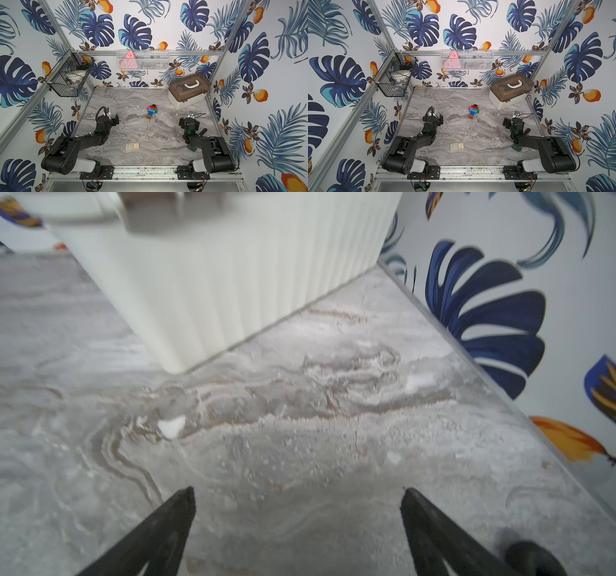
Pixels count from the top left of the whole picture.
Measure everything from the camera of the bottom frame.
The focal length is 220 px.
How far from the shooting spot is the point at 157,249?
0.12m

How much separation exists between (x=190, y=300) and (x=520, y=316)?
34.2cm

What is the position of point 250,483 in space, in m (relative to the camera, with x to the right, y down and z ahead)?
(-0.034, 0.069, 0.154)

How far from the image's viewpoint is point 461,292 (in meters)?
0.30

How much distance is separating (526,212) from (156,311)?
14.51 inches

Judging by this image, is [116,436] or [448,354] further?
[448,354]

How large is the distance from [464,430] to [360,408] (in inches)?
3.60

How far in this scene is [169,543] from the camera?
0.266 feet

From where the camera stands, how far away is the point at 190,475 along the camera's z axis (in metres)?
0.15

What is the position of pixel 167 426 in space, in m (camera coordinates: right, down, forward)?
(-0.106, 0.035, 0.174)

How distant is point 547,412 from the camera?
219 mm

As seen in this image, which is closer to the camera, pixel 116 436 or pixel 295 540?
pixel 295 540

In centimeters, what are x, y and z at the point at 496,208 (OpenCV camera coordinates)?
(23.3, -18.9, 25.3)

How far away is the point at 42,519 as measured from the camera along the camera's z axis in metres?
0.14

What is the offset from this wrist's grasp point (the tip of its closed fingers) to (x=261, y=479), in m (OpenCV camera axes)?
(-0.028, 0.017, 0.060)

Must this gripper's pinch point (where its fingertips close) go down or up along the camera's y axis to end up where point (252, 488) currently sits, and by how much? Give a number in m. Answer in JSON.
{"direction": "down", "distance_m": 0.021}

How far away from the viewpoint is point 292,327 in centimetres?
24.5

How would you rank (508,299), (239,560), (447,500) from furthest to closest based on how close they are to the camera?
(508,299) > (447,500) > (239,560)

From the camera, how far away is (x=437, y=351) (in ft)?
0.79

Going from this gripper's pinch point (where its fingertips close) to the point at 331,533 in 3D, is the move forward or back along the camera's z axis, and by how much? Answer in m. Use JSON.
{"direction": "forward", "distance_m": 0.045}

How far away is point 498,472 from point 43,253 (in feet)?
1.91

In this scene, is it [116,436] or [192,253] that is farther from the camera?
[116,436]

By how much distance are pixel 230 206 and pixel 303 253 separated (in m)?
0.08

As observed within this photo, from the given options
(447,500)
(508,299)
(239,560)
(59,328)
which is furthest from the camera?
(508,299)

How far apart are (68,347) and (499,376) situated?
461mm

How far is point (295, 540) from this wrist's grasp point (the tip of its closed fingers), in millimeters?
62

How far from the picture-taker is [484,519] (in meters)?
0.15
